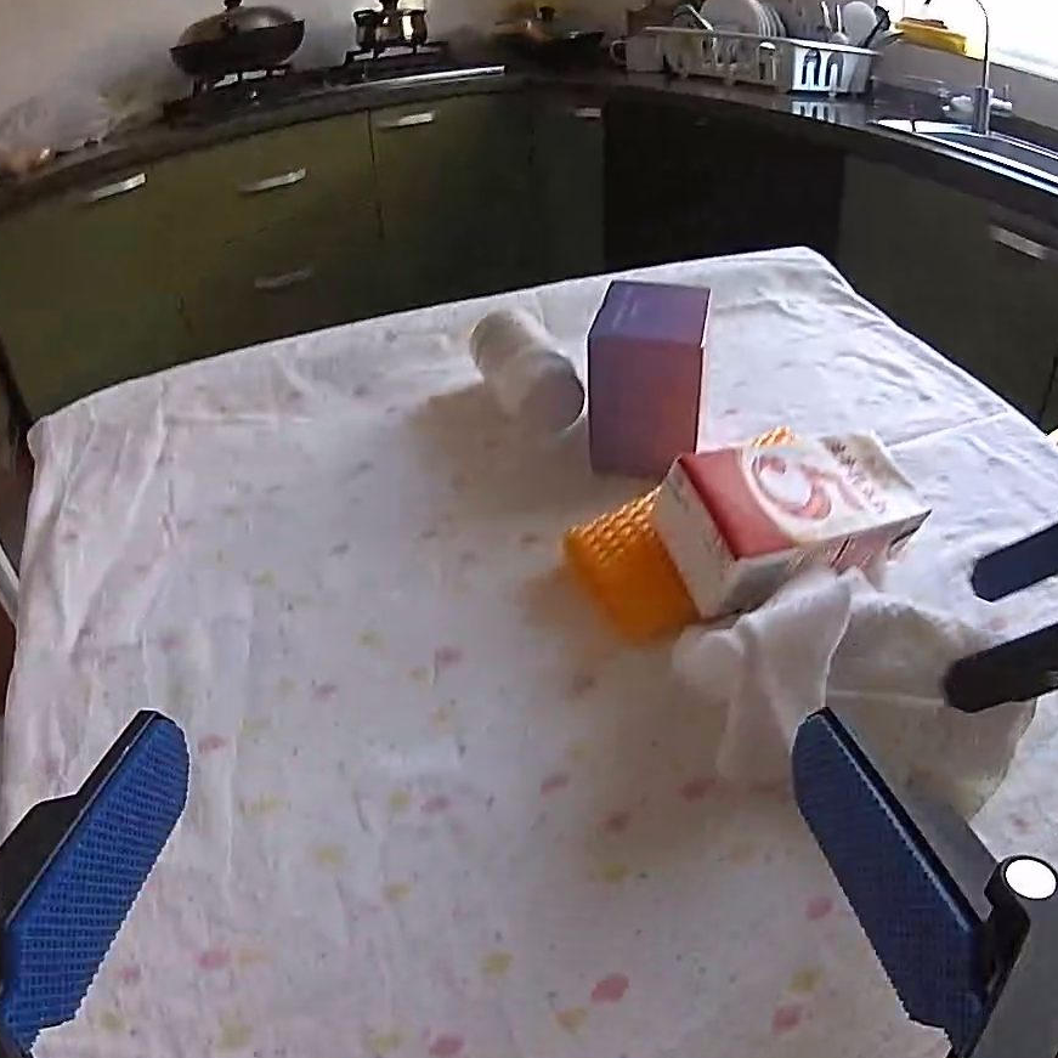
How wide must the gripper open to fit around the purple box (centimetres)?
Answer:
5.3
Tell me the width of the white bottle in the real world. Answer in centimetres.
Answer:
4.3
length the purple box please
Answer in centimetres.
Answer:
10.0
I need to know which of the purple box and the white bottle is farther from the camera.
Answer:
white bottle
